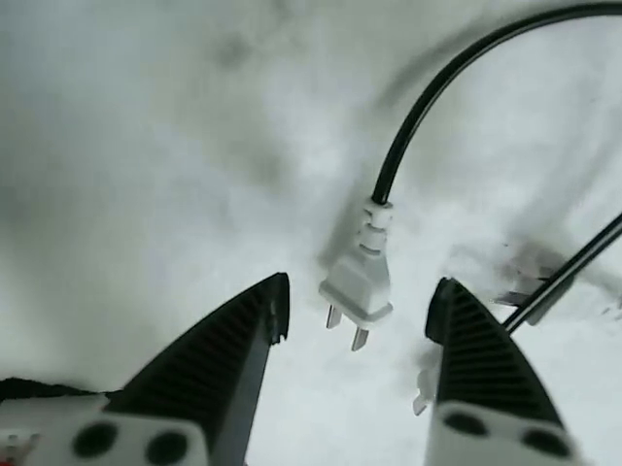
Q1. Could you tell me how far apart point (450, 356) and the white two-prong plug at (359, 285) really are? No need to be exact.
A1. 5 centimeters.

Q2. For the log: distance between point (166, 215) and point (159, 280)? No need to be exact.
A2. 3 centimeters.

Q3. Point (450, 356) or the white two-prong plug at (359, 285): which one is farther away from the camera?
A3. The white two-prong plug at (359, 285).

